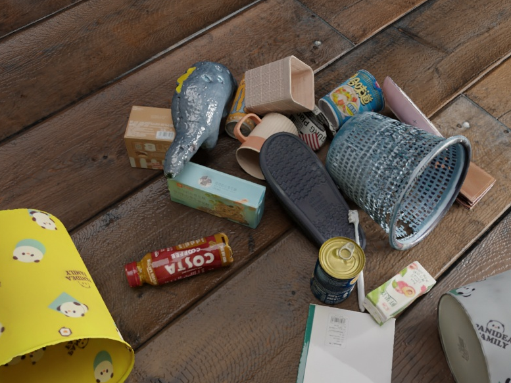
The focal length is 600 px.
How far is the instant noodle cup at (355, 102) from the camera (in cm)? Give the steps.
Endpoints: (326, 118), (379, 84)
True size ≈ 12.7 cm
Apparent size = √((379 − 326)² + (118 − 84)²) = 63 px
Distance = focal length × true size / apparent size = 600 × 12.7 / 63 = 121.0 cm
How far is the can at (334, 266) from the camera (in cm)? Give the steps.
Endpoints: (347, 238), (328, 304)
True size ≈ 11.5 cm
Apparent size = √((347 − 328)² + (304 − 238)²) = 69 px
Distance = focal length × true size / apparent size = 600 × 11.5 / 69 = 100.0 cm
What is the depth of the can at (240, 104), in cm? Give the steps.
Endpoints: (244, 78), (225, 132)
True size ≈ 11.5 cm
Apparent size = √((244 − 225)² + (132 − 78)²) = 57 px
Distance = focal length × true size / apparent size = 600 × 11.5 / 57 = 121.1 cm
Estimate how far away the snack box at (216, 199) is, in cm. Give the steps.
Endpoints: (168, 178), (263, 211)
True size ≈ 18.2 cm
Apparent size = √((263 − 168)² + (211 − 178)²) = 101 px
Distance = focal length × true size / apparent size = 600 × 18.2 / 101 = 108.1 cm
